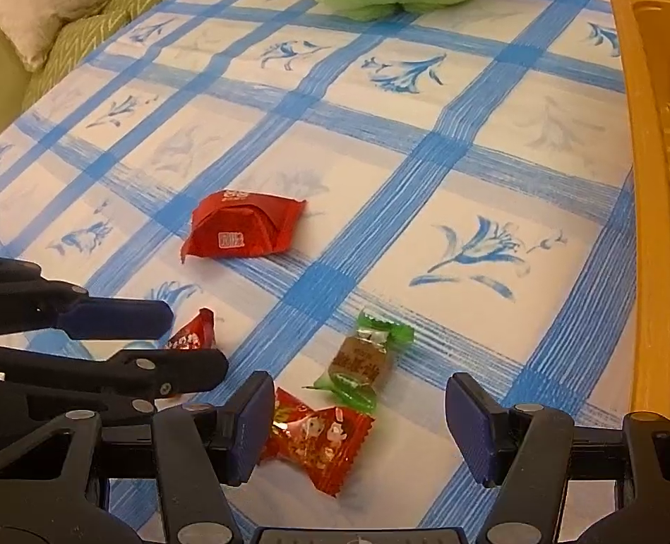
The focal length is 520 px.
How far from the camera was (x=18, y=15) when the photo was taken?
928mm

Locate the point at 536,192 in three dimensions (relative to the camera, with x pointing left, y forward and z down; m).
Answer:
(-0.102, 0.253, -0.040)

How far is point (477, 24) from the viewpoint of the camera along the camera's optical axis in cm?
36.7

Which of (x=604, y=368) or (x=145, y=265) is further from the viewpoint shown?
(x=145, y=265)

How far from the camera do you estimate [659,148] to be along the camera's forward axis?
165 mm

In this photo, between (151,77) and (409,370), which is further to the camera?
(151,77)

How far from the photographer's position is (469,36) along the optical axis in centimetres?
35.8

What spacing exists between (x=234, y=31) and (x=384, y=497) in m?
0.437

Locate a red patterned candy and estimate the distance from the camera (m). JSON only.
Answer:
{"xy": [318, 437], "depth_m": 0.189}

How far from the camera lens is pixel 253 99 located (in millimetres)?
377

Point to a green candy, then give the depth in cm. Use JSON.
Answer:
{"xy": [361, 359], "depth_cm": 20.8}

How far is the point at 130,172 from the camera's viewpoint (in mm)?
363

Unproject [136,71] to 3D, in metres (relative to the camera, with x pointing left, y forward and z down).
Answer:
(0.199, 0.476, -0.198)

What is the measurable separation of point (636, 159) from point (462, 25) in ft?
0.838

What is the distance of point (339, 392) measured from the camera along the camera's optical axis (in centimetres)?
20.4

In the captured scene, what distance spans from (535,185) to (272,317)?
148 mm

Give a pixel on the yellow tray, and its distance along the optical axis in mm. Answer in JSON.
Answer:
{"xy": [654, 165], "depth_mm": 161}

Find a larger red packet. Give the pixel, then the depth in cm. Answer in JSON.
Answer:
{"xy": [241, 225], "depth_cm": 27.0}

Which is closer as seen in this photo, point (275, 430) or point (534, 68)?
point (275, 430)

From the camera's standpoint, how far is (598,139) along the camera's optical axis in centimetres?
26.3

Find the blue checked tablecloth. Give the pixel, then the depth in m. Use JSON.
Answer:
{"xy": [502, 165], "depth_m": 0.271}

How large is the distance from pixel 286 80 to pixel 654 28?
26.0cm
